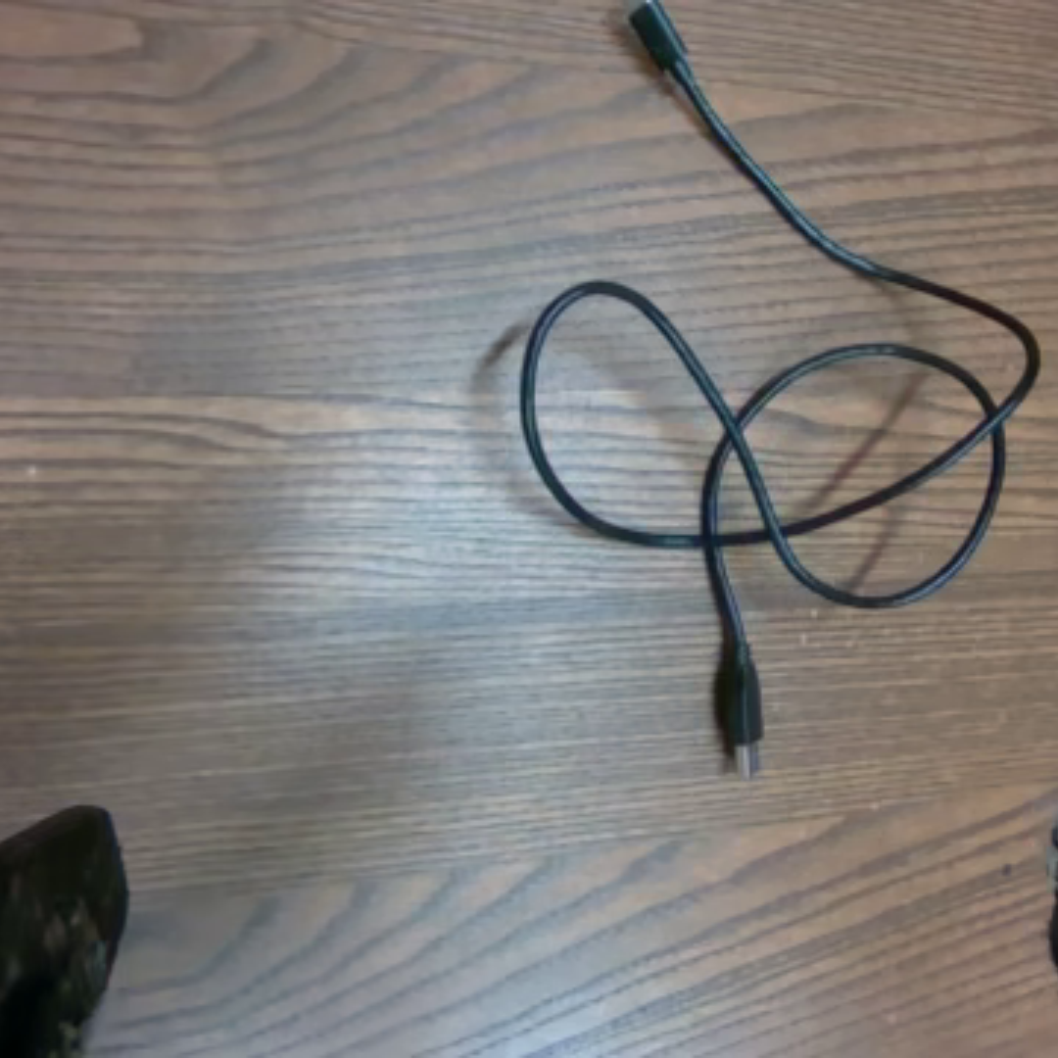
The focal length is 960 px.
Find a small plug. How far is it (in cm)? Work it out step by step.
Pixel: (739, 689)
Edges: (735, 645), (745, 777)
Size in pixels = √((745 - 735)² + (777 - 645)²) = 132 px
Real size ≈ 5.0 cm
Depth = focal length × real size / size in pixels = 960 × 5.0 / 132 = 36.4 cm
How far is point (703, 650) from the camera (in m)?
0.356
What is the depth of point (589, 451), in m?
0.345
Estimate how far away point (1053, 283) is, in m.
0.411
